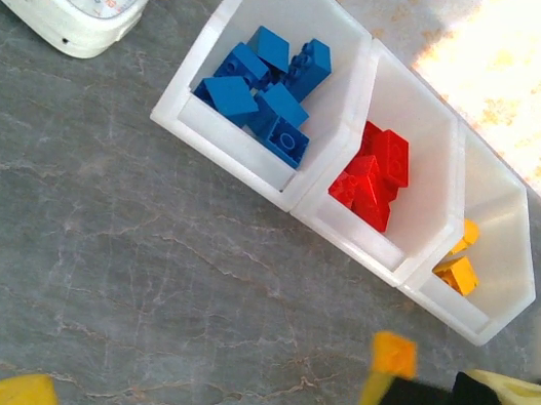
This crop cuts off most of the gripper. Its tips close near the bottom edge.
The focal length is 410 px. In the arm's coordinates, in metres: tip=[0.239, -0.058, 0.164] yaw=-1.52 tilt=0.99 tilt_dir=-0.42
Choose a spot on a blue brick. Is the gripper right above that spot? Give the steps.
Blue brick: at (309, 69)
Where the gripper would land: (89, 402)
Error right in the picture: about 0.138 m
Error up in the picture: about 0.271 m
Picture right, in the arm's axes = (cos(yaw), sin(yaw)) = (cos(-1.52), sin(-1.52)) = (0.051, -0.999)
Picture up, in the arm's axes = (-sin(yaw), cos(yaw)) = (0.999, 0.051)
Move = error right * picture right + error up * picture up = 0.138 * (0.051, -0.999) + 0.271 * (0.999, 0.051) = (0.278, -0.124) m
Target = tip + move = (0.239, -0.058) + (0.278, -0.124) = (0.517, -0.182) m
Distance to move = sqrt(0.278^2 + (-0.124)^2) = 0.304 m
Lined up (within 0.02 m)? 0.304 >= 0.02, so no
